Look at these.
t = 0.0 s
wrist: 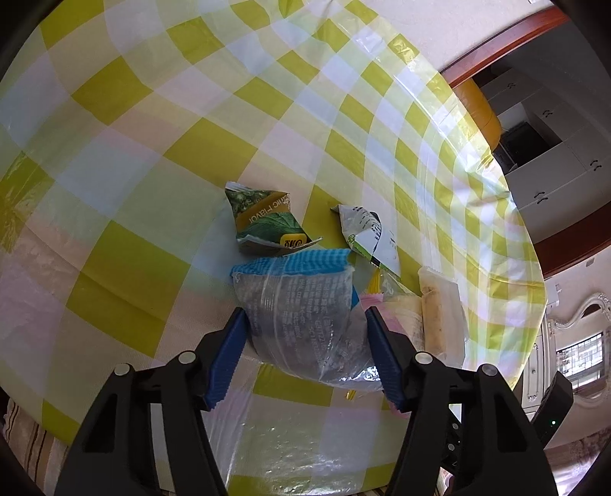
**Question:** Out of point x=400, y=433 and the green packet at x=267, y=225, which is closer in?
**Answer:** green packet at x=267, y=225

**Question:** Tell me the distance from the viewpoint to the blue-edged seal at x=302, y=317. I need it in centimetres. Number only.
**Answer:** 9.4

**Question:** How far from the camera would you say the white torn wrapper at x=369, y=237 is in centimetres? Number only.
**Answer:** 15.7

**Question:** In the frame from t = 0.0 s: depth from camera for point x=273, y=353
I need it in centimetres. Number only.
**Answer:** 10.3

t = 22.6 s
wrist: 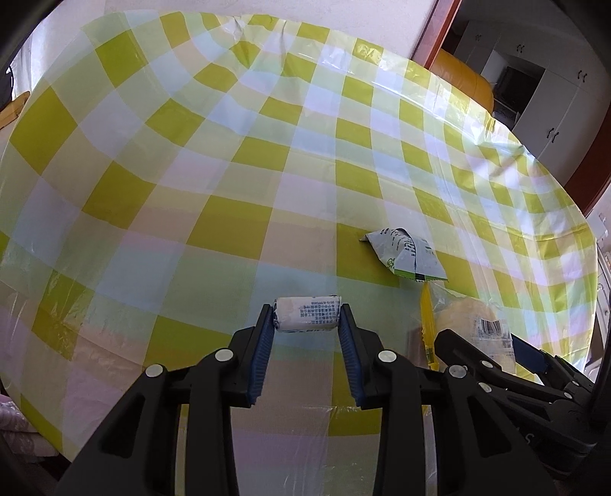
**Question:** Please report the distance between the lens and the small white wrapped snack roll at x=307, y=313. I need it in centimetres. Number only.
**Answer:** 11.1

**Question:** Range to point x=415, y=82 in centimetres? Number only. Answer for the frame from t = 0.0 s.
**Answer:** 32.9

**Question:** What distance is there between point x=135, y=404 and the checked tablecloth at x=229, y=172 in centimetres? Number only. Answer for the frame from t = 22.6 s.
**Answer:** 20.8

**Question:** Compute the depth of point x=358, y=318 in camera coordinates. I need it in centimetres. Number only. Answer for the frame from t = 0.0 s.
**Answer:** 10.2

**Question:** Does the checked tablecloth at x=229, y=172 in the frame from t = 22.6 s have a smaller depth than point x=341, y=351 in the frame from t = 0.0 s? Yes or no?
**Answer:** No

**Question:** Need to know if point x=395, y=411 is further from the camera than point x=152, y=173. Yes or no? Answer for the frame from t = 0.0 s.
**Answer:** Yes

